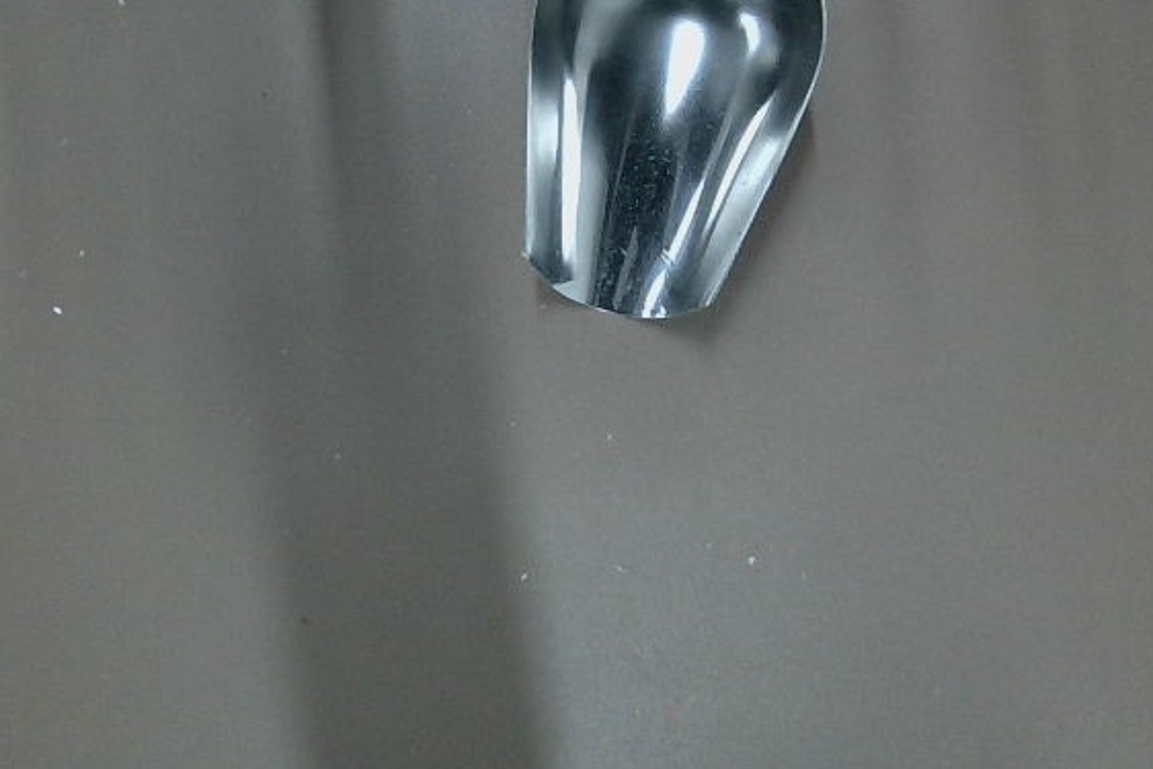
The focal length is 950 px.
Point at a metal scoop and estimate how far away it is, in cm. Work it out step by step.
Location: (682, 13)
Edges: (534, 39), (816, 63)
Apparent span = √((816 - 534)² + (63 - 39)²) = 283 px
Actual span ≈ 9.6 cm
Depth = focal length · actual span / apparent span = 950 · 9.6 / 283 = 32.2 cm
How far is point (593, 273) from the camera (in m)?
0.343
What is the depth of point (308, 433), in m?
0.357
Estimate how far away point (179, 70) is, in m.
0.359
